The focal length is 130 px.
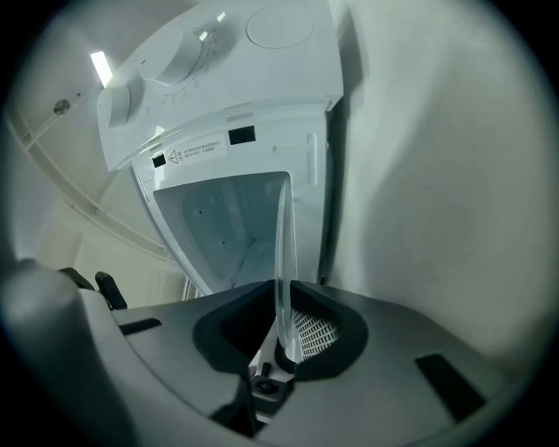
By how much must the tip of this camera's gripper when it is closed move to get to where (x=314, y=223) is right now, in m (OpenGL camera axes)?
(0.039, 0.050, -0.017)

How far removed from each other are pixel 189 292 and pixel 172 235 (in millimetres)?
3243

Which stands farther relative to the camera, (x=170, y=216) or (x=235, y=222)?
(x=235, y=222)

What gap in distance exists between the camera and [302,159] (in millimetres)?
96

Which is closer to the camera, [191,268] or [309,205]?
[309,205]

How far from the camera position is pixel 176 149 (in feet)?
0.32

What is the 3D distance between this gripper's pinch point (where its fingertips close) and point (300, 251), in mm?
50

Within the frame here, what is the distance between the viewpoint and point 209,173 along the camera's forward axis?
0.11 meters

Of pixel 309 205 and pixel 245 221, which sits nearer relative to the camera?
pixel 309 205

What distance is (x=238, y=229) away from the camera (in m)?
0.41

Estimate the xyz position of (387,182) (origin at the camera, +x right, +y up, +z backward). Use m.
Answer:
(0.057, 0.020, -0.057)

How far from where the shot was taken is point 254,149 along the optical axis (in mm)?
95

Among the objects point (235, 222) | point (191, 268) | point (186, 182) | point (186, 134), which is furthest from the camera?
point (235, 222)

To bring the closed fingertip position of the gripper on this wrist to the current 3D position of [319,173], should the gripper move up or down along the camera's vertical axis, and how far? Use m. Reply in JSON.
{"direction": "up", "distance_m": 0.091}

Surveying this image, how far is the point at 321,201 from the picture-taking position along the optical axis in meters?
0.11

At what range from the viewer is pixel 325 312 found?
66 millimetres

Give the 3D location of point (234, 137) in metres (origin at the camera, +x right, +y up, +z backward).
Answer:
(-0.036, 0.066, -0.091)

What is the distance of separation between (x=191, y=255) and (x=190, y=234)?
0.117 ft

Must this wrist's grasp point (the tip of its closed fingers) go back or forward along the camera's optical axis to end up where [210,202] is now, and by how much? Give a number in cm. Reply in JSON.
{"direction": "forward", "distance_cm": 18.0}

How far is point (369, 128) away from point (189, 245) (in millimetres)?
261

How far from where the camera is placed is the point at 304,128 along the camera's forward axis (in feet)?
0.27

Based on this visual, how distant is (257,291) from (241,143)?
111mm

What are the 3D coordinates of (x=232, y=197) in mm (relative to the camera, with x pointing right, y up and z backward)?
(-141, 68, -371)

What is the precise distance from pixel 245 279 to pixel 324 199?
319 millimetres

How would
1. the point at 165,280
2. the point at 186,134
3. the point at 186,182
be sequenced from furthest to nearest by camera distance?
the point at 165,280 > the point at 186,182 > the point at 186,134

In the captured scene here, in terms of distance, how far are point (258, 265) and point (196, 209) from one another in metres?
0.24

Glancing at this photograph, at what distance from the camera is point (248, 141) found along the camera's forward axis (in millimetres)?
92
